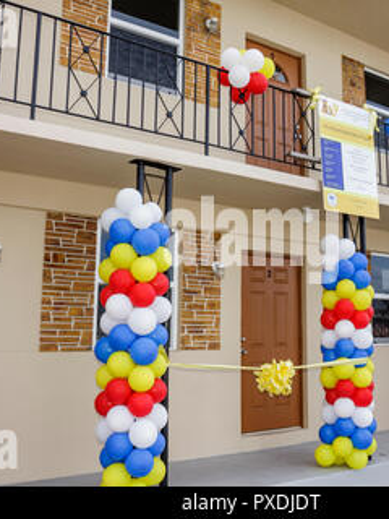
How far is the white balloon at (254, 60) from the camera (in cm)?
464.1
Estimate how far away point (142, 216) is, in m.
3.973
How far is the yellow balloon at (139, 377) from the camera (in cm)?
379.9
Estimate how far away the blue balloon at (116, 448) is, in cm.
375.6
